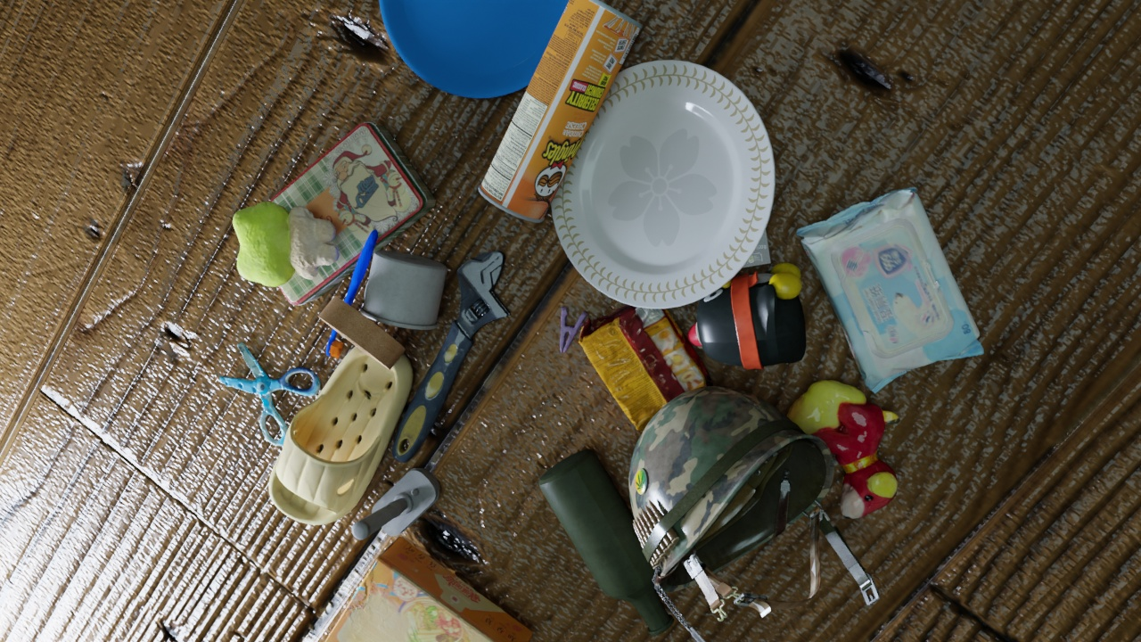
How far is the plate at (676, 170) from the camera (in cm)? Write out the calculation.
Endpoints: (662, 60), (662, 309)
True size: about 24.8 cm
Apparent size = 309 - 60 = 249 px
Focal length: about 820 px
Distance = focal length * true size / apparent size = 820 * 24.8 / 249 = 81.7 cm
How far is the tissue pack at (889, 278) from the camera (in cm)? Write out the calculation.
Endpoints: (854, 205), (925, 365)
True size: about 16.7 cm
Apparent size = sqrt((925 - 854)^2 + (365 - 205)^2) = 175 px
Distance = focal length * true size / apparent size = 820 * 16.7 / 175 = 78.3 cm
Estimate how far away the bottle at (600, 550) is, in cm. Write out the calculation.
Endpoints: (561, 460), (664, 631)
True size: about 21.6 cm
Apparent size = sqrt((664 - 561)^2 + (631 - 460)^2) = 200 px
Distance = focal length * true size / apparent size = 820 * 21.6 / 200 = 88.6 cm
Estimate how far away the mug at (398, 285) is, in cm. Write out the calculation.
Endpoints: (366, 282), (441, 298)
True size: about 8.4 cm
Apparent size = sqrt((441 - 366)^2 + (298 - 282)^2) = 77 px
Distance = focal length * true size / apparent size = 820 * 8.4 / 77 = 89.5 cm
